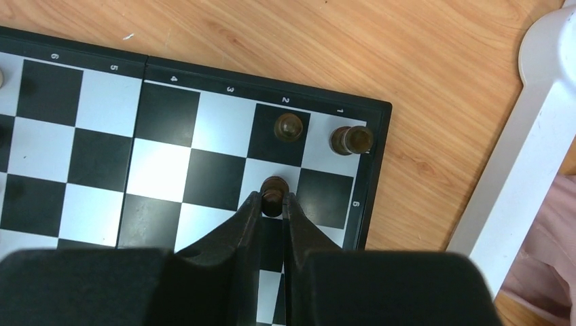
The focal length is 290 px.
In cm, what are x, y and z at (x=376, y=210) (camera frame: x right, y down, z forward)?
(5.9, 3.2, 18.9)

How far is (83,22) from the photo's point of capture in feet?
0.566

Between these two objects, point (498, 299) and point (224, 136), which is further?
point (498, 299)

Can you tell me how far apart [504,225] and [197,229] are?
18.1cm

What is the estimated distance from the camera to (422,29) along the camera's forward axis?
18.4 cm

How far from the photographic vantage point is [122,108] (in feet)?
0.528

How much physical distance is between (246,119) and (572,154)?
0.716 feet

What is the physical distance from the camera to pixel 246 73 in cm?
16.5

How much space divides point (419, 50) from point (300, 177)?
0.367 ft

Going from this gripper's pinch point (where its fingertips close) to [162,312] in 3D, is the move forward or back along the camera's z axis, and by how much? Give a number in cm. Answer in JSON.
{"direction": "back", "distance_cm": 11.3}

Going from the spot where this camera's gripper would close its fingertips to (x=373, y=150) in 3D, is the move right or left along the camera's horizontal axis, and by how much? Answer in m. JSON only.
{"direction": "right", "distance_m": 0.057}

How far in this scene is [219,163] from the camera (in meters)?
0.165

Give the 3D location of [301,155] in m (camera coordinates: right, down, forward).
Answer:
(0.010, -0.003, 0.168)

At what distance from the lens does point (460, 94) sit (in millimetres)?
188

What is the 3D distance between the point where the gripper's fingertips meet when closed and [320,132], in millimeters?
48

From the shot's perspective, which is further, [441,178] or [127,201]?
[441,178]

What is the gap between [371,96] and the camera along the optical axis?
0.606 feet

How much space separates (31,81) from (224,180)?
0.117 meters

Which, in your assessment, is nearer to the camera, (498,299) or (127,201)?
(127,201)

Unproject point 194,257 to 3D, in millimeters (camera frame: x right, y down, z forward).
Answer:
(-21, 23, 69)

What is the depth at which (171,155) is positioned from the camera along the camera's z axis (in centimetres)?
16.4

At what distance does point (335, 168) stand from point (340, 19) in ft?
0.307

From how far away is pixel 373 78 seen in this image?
18.4 cm

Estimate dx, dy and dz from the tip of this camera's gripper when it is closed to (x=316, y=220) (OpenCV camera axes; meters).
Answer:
(0.024, 0.015, 0.021)

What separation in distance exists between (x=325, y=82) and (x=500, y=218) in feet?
0.437
